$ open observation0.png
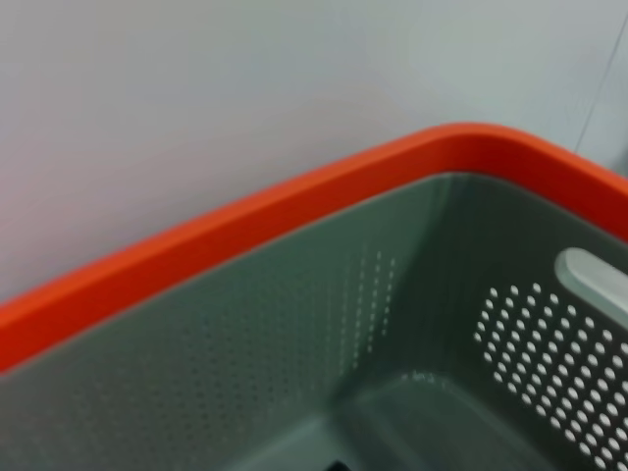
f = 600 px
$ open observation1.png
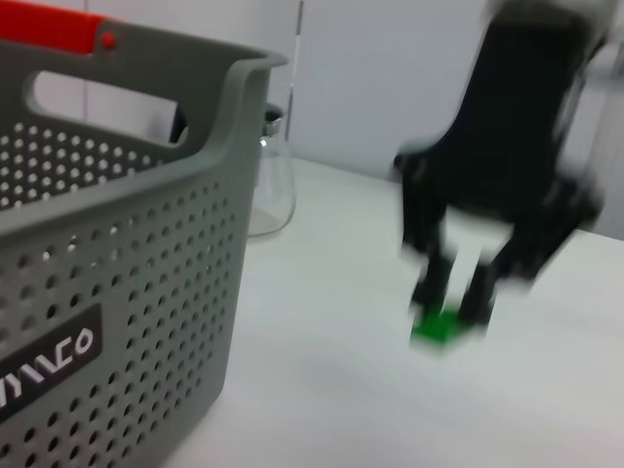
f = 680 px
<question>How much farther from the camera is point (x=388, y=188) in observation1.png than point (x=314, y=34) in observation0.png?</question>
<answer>598 mm.</answer>
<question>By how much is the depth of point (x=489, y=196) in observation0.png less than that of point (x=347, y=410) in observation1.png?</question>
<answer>87 mm.</answer>
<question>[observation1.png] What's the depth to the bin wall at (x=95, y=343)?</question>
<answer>Roughly 243 mm.</answer>
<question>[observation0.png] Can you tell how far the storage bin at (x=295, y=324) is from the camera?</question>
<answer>Roughly 311 mm.</answer>
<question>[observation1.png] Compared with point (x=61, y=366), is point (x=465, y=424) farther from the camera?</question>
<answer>Yes.</answer>
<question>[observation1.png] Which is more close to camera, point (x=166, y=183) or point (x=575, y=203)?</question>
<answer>Point (x=166, y=183).</answer>
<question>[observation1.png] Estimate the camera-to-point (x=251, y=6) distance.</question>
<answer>Roughly 788 mm.</answer>
